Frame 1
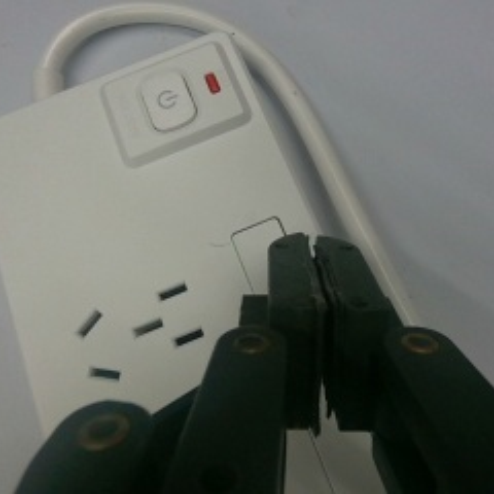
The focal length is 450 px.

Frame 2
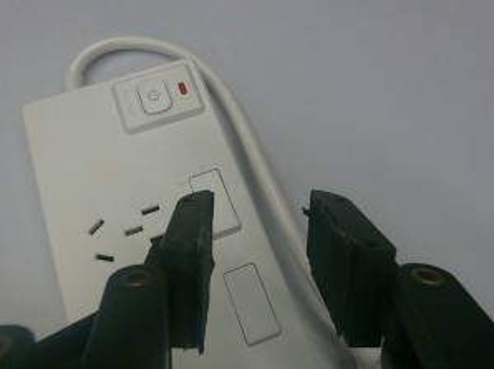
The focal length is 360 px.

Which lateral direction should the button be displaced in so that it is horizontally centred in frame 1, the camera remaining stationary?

Right

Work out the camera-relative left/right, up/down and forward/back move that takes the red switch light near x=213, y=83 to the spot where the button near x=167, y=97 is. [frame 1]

13mm to the left; 4mm down; 0mm back

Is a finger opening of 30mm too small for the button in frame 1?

No

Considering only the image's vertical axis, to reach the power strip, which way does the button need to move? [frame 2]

Down

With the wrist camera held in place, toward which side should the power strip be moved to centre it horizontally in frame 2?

Right

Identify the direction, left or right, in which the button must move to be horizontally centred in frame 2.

Right

